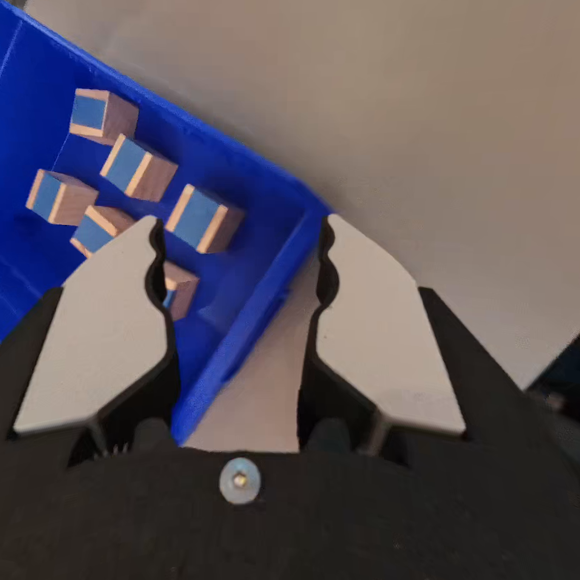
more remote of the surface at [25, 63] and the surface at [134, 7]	the surface at [134, 7]
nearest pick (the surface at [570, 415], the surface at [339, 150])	the surface at [339, 150]
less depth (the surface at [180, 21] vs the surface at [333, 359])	the surface at [333, 359]
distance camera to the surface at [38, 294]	0.28 m
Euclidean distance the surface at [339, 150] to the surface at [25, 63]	0.27 m
